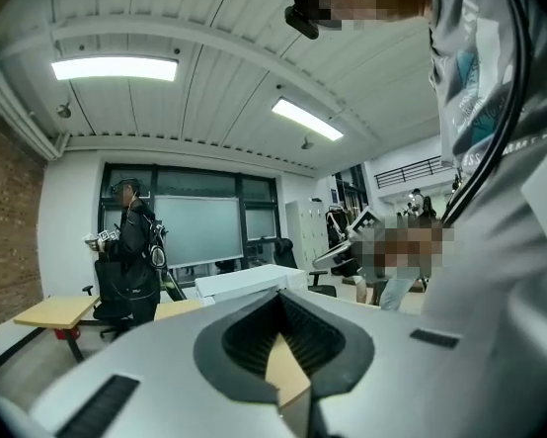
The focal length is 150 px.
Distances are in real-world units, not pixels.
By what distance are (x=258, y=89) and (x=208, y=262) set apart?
2.647 meters

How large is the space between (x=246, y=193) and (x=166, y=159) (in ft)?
5.329

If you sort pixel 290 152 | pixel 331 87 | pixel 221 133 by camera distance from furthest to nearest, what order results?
pixel 290 152 → pixel 221 133 → pixel 331 87

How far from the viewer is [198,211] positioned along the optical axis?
249.7cm

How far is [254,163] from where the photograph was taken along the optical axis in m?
2.801

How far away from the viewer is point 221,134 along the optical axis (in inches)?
79.52

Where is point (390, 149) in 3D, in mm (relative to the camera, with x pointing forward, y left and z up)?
(2453, -2441, 1451)

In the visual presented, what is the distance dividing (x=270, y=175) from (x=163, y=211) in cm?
218.3

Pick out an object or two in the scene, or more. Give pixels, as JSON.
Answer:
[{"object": "microwave", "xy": [250, 283]}]

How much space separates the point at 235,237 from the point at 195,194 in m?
1.090

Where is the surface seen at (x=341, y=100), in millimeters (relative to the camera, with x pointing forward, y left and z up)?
(1464, -837, 1486)

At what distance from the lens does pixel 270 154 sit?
8.923 ft

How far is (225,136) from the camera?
81.88 inches

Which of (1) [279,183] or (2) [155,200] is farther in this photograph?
(1) [279,183]

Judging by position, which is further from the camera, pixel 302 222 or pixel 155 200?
pixel 302 222

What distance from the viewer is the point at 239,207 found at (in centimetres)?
294.9

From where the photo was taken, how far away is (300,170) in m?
3.352

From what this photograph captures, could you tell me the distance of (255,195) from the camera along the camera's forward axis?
126.24 inches
